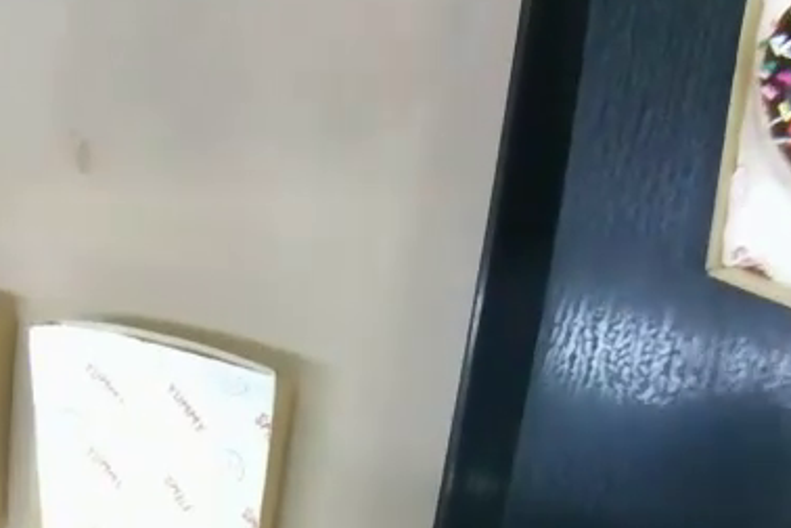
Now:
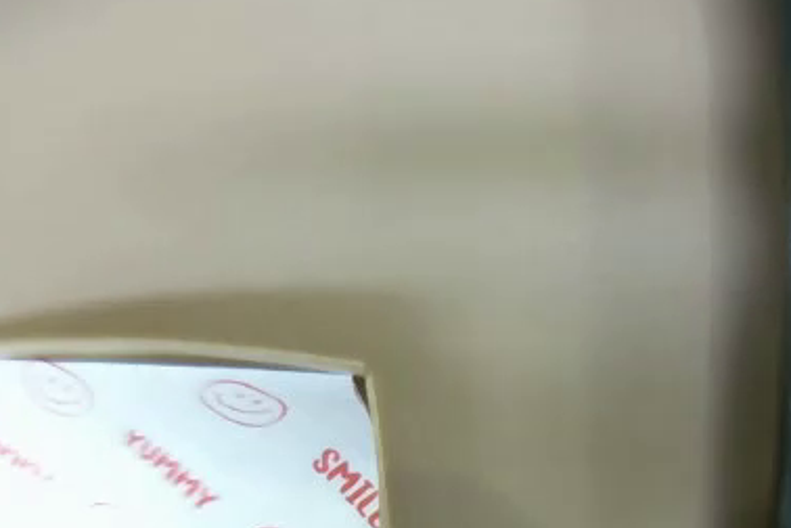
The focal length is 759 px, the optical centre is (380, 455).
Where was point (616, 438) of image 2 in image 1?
[387, 477]
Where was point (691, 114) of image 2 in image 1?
[469, 289]
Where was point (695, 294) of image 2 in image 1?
[449, 401]
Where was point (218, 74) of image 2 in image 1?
[230, 212]
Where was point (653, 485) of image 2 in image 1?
[405, 514]
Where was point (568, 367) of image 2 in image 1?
[366, 425]
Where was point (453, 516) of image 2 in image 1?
[290, 495]
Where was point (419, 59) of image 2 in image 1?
[325, 229]
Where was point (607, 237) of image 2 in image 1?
[402, 354]
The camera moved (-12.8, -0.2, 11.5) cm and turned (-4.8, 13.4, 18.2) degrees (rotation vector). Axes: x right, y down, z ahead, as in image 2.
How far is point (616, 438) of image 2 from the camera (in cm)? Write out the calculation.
Match in image 1: (387, 477)
Lens distortion: small
With the camera's turn undone = (387, 477) rotated by (4.8, -13.4, -18.2) degrees = (206, 439)
Parallax in x = 206 - 616 = -410 px
Pixels from centre = 206 - 380 = -174 px
Depth = (focal length · move right - pixels from centre · move ahead) / parallax = (759 · (-12.8) - (-174) · 11.5) / (-410) = (-9715.2 - (-2001)) / (-410) = -7714.2 / (-410) = 18.8 cm
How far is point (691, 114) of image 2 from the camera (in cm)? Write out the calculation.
Match in image 1: (469, 289)
Lens distortion: too large to triangulate
Estimated depth ≈ 15.6 cm
